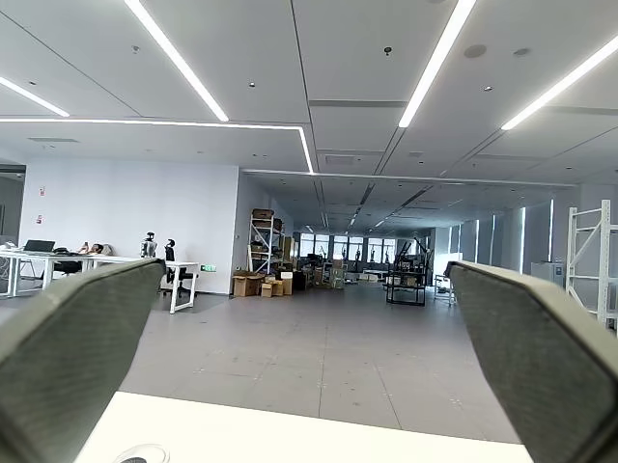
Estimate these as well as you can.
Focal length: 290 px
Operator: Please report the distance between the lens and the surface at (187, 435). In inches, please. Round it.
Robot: 15 inches
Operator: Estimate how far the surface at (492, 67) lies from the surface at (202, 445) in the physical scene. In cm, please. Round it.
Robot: 285 centimetres
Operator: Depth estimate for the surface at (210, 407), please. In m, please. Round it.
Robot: 0.43 metres
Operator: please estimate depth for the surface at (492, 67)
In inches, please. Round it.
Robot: 86 inches
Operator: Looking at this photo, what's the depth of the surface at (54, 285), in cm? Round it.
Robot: 6 centimetres
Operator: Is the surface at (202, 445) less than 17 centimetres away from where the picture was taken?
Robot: No
